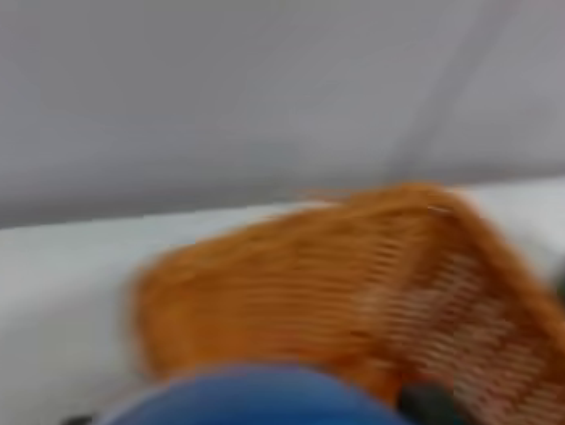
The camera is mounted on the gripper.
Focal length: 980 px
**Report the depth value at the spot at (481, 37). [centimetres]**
57.5 cm.

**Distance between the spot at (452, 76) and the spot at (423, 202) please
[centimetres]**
13.1 cm.

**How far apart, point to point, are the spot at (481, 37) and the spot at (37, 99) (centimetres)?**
25.7 cm.

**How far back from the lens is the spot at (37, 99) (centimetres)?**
49.1 cm.

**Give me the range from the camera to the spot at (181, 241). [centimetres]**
53.3 cm.

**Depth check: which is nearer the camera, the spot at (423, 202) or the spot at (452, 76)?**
The spot at (423, 202).

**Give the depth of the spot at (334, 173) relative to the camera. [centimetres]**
63.0 cm.

